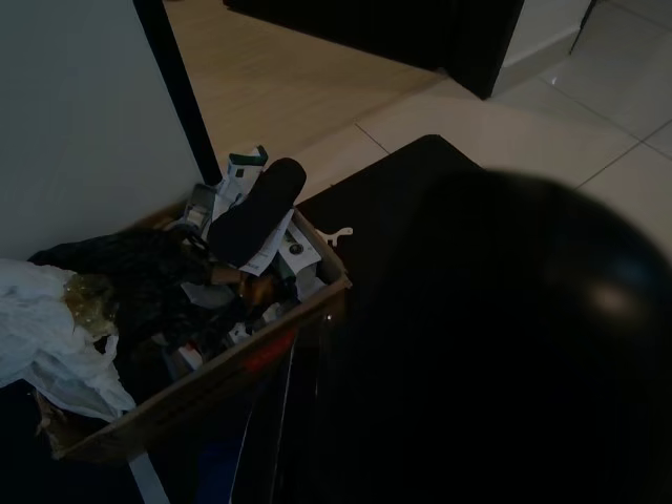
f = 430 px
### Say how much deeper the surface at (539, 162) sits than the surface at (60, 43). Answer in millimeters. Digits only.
601

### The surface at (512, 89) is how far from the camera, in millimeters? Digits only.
1226

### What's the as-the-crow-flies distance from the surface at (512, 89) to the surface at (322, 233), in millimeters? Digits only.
754

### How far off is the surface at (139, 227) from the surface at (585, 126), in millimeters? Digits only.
1112

